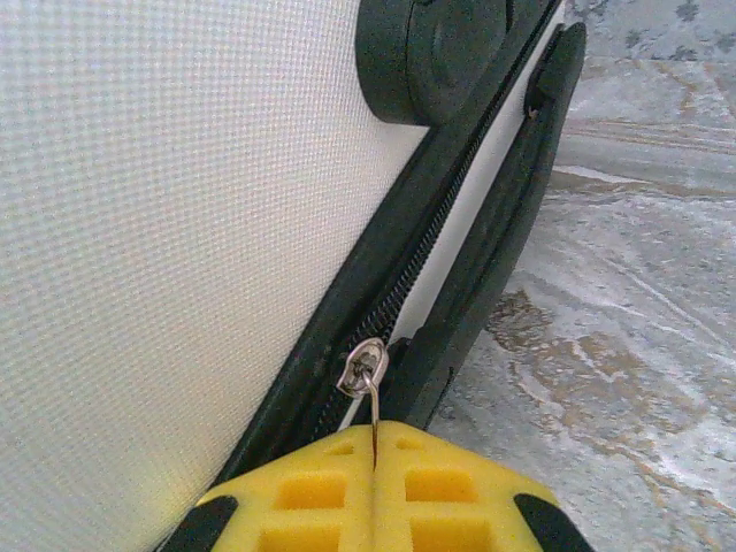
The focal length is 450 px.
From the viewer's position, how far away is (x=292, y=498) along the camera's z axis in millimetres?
71

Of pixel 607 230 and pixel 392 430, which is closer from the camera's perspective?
pixel 392 430

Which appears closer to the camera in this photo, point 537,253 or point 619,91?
point 537,253

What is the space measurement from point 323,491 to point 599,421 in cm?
14.3

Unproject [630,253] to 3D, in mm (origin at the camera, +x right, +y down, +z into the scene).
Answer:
(124, -11, 212)

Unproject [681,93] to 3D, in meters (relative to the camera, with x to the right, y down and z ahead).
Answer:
(0.182, -0.107, 0.260)

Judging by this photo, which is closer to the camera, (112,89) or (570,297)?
(112,89)

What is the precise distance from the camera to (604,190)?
0.237m

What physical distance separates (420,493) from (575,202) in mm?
208

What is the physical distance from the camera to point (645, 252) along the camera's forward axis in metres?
0.210

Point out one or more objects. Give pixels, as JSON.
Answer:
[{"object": "black wheel", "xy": [431, 52]}, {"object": "black zipper band", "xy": [397, 293]}]

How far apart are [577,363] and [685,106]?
17.5 centimetres

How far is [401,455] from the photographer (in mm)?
75

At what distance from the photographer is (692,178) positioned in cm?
22.5

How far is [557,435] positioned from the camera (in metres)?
0.176

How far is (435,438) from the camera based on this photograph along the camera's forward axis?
8.2cm

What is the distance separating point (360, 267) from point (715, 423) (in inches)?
6.23

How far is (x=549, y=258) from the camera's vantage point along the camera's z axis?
223 millimetres
